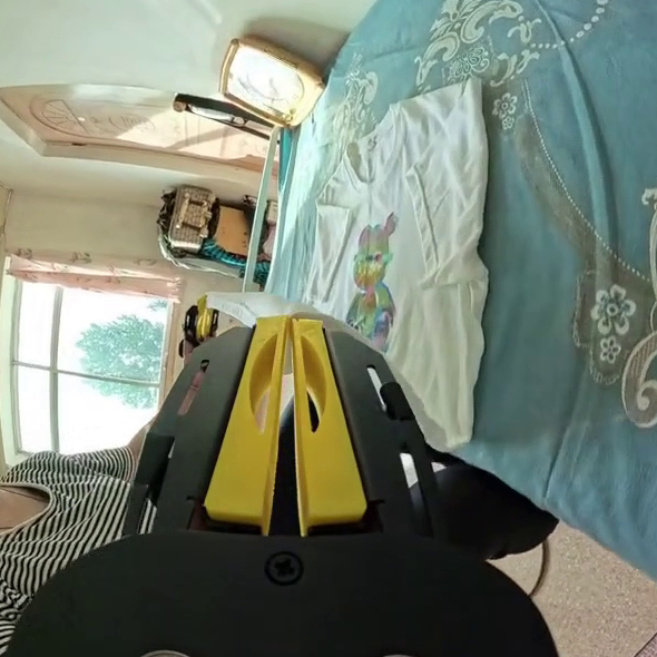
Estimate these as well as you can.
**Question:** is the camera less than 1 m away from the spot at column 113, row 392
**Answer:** No.

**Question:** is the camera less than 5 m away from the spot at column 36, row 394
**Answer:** Yes.

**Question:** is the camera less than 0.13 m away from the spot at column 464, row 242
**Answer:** No.

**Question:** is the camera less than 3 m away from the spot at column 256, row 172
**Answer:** Yes.

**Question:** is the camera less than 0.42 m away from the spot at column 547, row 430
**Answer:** Yes.

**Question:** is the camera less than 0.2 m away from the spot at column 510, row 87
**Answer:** No.

